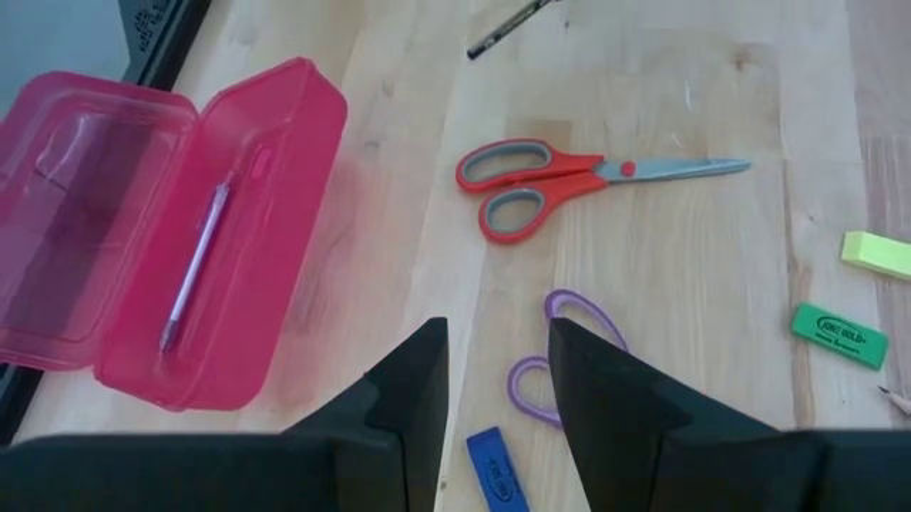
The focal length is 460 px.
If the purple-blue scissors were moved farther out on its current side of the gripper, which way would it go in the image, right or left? right
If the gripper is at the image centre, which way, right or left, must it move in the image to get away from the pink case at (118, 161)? right
